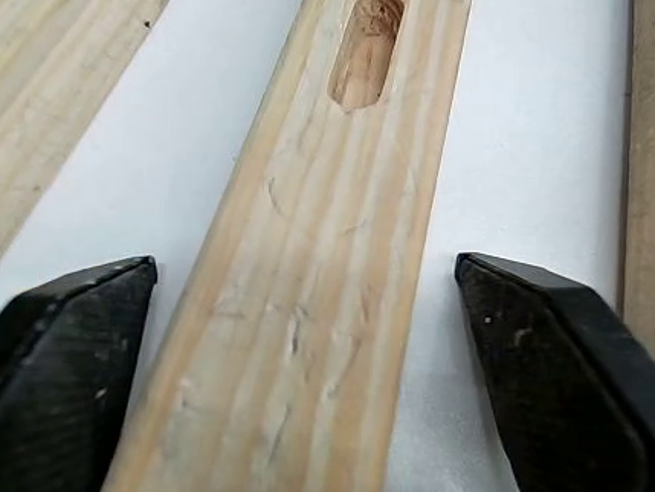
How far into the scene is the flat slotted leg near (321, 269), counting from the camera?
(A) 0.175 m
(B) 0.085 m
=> B
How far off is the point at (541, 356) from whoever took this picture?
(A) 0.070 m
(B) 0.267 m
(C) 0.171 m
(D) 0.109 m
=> A
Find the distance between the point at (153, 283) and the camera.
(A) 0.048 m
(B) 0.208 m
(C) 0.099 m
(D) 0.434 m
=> C
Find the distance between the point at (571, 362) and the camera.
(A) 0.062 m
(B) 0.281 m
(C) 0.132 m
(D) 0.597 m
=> A
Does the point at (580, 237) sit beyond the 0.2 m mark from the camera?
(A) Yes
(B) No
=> B
